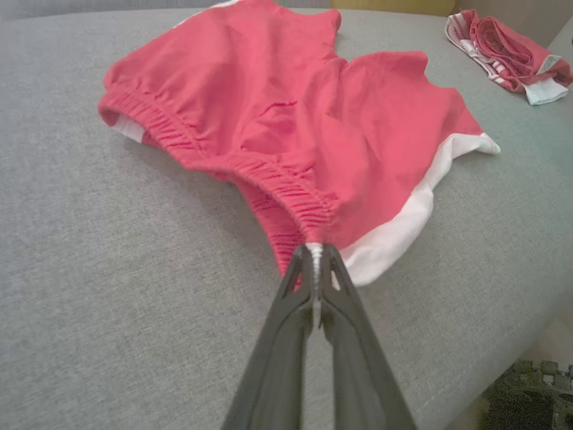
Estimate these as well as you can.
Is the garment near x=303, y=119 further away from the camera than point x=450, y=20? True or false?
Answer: False
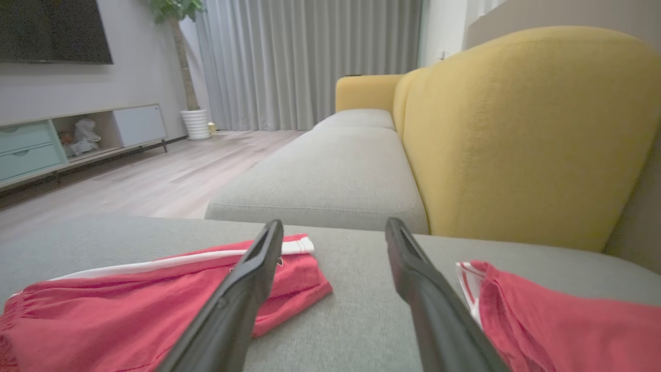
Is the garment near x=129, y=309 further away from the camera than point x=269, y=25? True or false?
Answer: False
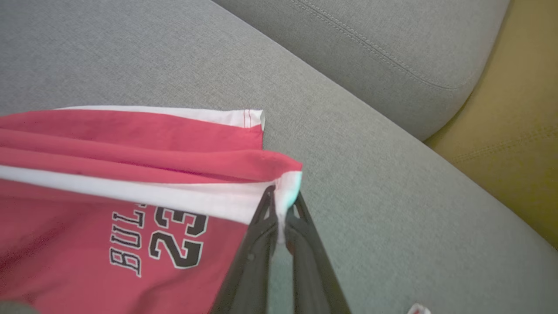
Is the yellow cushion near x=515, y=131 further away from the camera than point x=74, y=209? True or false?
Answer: True
